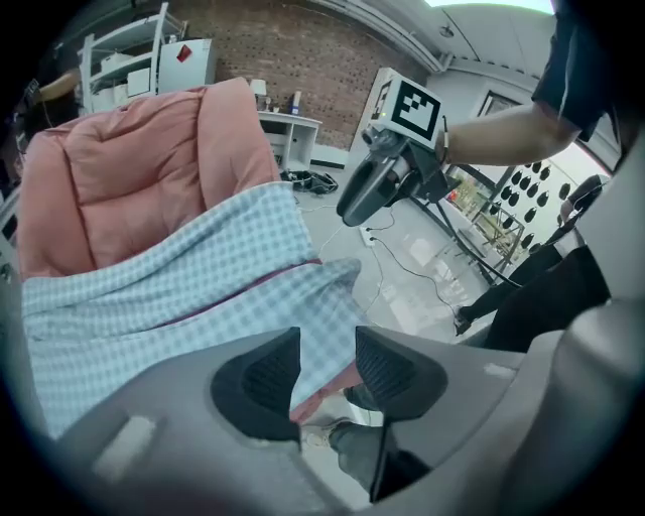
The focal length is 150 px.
* **more distant: the spot at (x=293, y=153) or the spot at (x=261, y=262):** The spot at (x=293, y=153)
* **closest to lens, the spot at (x=204, y=180) or the spot at (x=303, y=111):** The spot at (x=204, y=180)
* **depth to the spot at (x=346, y=128):** 7 ft
